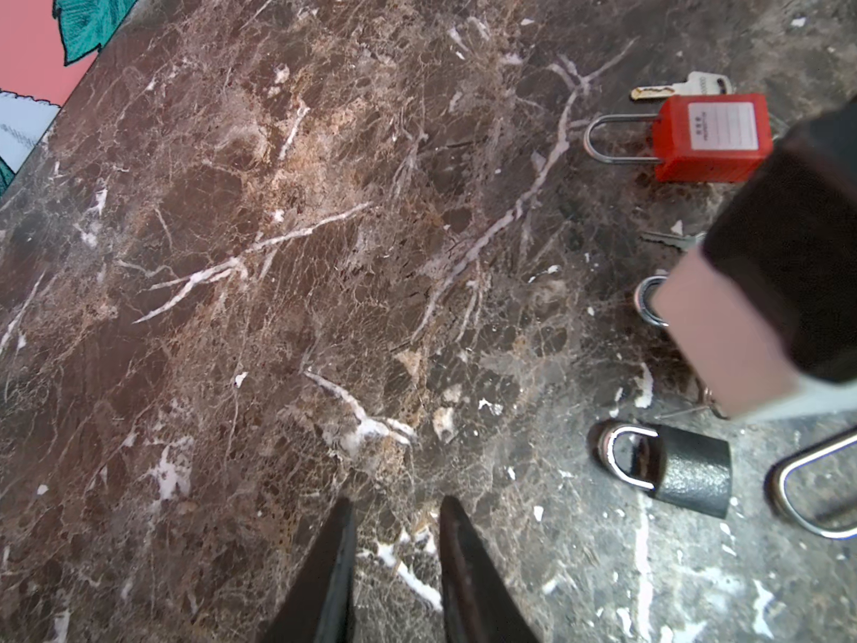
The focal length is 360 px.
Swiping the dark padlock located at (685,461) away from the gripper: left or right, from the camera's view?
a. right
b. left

a

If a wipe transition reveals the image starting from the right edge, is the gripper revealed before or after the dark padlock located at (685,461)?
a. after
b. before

a

